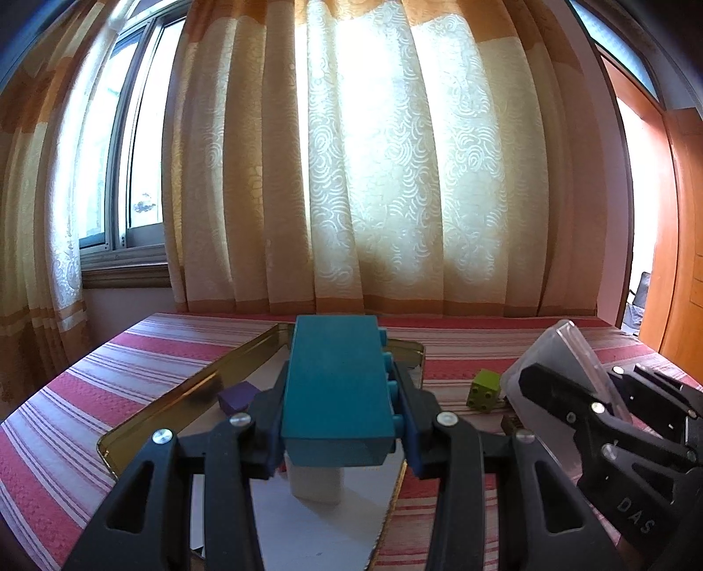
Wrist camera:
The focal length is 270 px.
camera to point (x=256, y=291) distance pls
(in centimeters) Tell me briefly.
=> Roughly 51.1 centimetres.
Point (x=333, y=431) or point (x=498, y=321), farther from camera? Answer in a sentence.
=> Point (x=498, y=321) is deeper.
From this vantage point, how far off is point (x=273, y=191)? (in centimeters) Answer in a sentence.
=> It's about 43.6 centimetres away.
